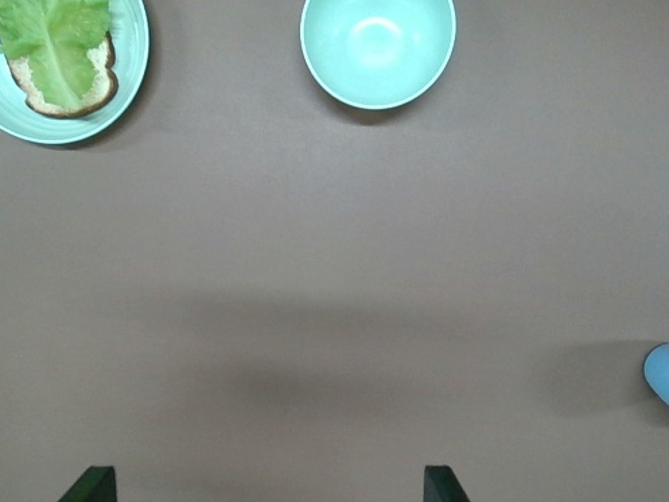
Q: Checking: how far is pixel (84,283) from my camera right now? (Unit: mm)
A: 537 mm.
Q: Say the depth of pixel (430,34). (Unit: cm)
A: 49.6 cm.
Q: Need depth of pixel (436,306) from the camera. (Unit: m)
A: 0.545 m.
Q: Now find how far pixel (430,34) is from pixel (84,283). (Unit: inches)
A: 16.7 in.
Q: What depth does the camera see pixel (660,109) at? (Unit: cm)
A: 52.9 cm.
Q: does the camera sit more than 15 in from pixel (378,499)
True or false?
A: True.
